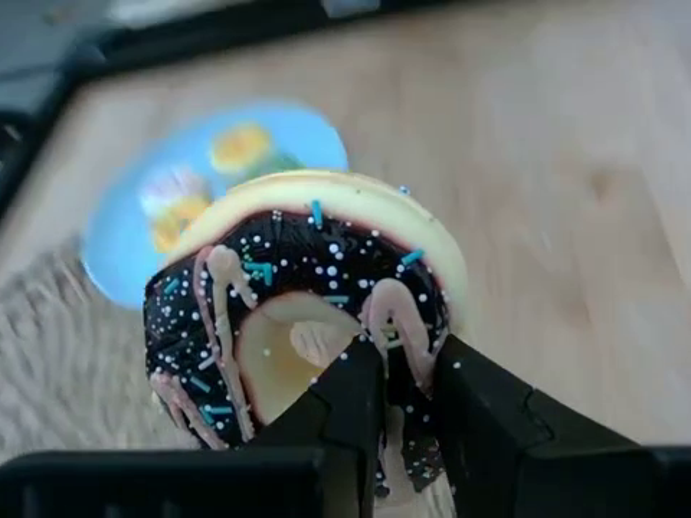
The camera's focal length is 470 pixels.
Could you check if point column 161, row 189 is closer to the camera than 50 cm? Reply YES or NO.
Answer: YES
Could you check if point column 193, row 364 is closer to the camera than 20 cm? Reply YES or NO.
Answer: YES
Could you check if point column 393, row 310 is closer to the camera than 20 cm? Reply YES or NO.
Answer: YES
